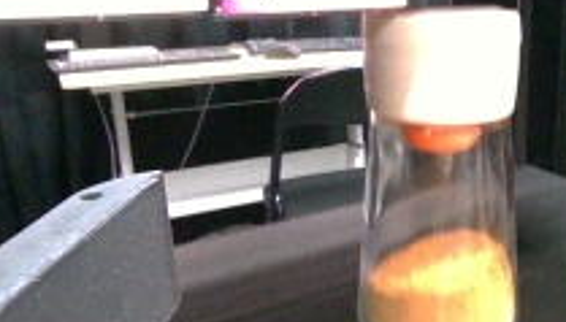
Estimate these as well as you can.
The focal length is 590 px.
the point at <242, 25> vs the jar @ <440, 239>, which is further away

The point at <242, 25> is farther.

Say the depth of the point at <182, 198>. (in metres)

About 1.874 m from the camera.

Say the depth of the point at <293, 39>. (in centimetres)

Maybe 191.4 cm.

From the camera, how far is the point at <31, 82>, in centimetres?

Roughly 182.4 cm.

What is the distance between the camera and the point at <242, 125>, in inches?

It's roughly 75.9 in from the lens.

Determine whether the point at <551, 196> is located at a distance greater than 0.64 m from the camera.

No.

